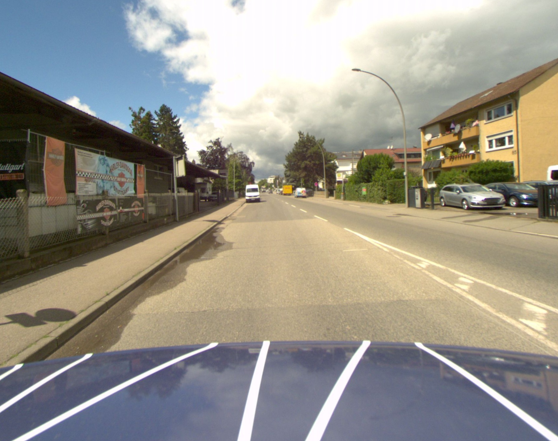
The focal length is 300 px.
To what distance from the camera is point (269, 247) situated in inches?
349

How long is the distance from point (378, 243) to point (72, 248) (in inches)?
330

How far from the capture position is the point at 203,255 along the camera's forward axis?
8.11 meters

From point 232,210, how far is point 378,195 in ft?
42.5

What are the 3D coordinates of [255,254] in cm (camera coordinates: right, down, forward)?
(-65, 89, 797)

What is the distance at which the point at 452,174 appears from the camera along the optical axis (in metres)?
30.9

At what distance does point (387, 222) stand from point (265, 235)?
6.37 metres

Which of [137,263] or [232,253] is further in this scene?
[232,253]

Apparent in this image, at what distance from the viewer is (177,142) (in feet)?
223

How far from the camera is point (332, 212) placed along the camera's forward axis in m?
20.6

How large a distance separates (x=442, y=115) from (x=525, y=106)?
42.0 ft

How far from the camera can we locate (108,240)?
8.39 meters

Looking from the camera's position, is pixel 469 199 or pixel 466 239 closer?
pixel 466 239

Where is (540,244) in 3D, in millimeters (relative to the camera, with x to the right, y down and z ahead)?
(7130, 635, 8519)

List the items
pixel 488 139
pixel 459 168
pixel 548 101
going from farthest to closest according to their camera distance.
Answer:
pixel 459 168
pixel 488 139
pixel 548 101

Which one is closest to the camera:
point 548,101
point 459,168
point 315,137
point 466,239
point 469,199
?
point 466,239

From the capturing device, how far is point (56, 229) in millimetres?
7754

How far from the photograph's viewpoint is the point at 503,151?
1082 inches

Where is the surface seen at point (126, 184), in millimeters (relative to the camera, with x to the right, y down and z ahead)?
(-6209, -1465, 11613)

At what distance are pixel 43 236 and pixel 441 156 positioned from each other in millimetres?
40215

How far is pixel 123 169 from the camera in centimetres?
1135

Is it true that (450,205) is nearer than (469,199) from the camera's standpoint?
No

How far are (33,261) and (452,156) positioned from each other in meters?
37.9
